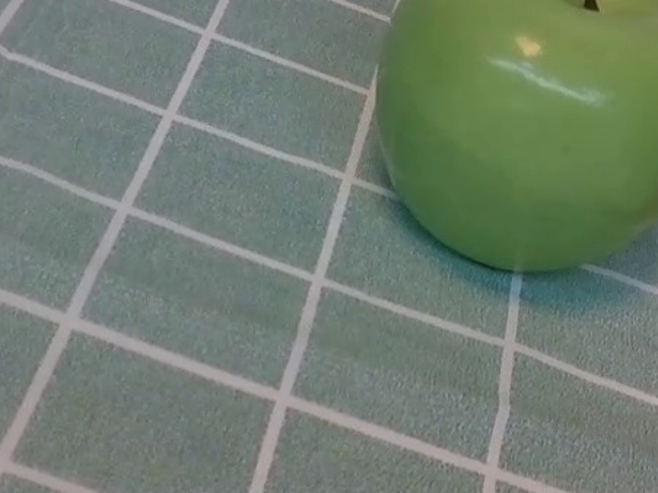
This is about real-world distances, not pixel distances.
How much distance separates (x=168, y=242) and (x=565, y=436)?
0.10 meters

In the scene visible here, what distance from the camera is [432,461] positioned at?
0.28m

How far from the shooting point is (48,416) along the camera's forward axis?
0.26 metres

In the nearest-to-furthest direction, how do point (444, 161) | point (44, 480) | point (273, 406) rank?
point (44, 480) < point (273, 406) < point (444, 161)

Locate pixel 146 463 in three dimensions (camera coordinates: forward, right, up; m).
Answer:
(0.256, -0.036, -0.043)

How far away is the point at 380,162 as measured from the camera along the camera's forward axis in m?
0.35

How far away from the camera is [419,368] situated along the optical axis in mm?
297

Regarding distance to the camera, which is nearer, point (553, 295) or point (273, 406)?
point (273, 406)

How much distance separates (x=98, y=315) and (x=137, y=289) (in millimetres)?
13

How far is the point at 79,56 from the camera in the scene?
0.34 metres

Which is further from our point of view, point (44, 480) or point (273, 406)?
point (273, 406)

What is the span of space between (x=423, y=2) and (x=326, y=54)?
0.07 meters

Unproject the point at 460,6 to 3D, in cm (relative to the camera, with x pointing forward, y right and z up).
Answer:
(29.6, 2.9, 5.3)

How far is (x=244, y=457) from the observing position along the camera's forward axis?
0.866ft

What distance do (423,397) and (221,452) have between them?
0.171 feet

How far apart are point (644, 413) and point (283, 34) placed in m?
0.15

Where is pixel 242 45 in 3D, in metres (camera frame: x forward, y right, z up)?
(0.366, -0.024, 0.055)

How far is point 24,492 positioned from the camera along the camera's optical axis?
24.2 centimetres

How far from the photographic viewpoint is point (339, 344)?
295 mm

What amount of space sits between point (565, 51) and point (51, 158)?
0.394ft

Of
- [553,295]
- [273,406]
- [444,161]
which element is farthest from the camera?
[553,295]

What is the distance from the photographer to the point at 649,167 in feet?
0.98
